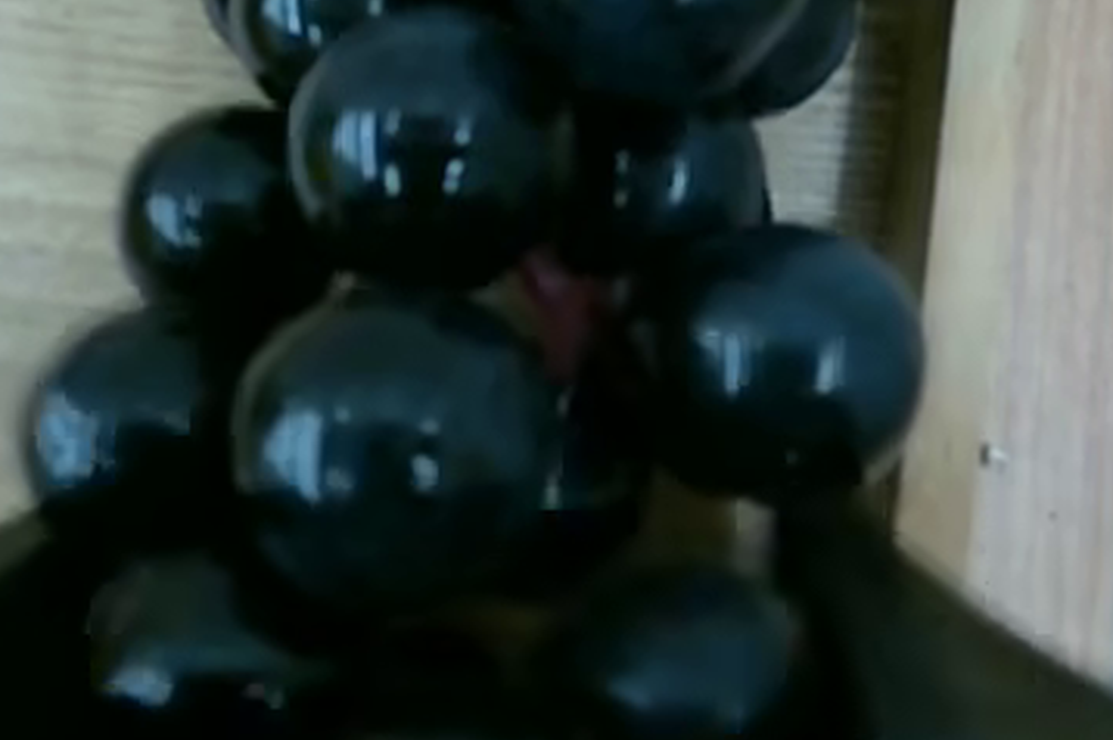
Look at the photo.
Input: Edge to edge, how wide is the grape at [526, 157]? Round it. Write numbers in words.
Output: Two centimetres
